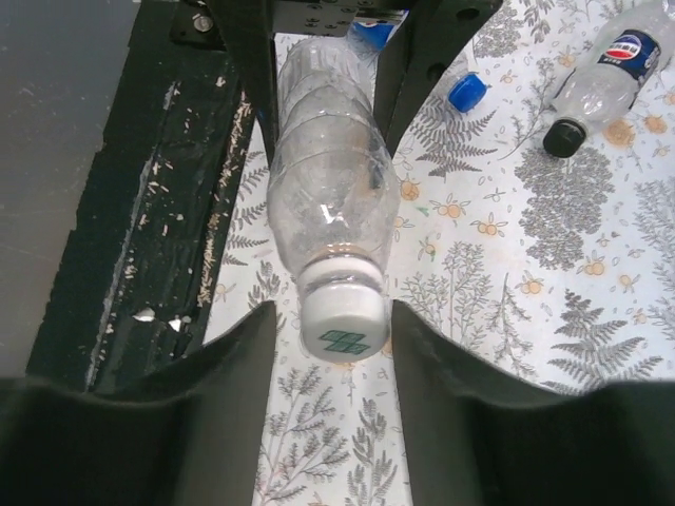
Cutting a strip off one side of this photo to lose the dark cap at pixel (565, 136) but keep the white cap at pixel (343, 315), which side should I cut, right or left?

Right.

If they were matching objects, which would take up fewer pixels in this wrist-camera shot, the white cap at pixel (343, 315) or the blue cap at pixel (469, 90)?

The blue cap.

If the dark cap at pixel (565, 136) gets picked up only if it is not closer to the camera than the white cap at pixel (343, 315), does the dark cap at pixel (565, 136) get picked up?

Yes.

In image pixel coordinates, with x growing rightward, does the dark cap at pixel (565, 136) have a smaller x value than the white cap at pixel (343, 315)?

No.

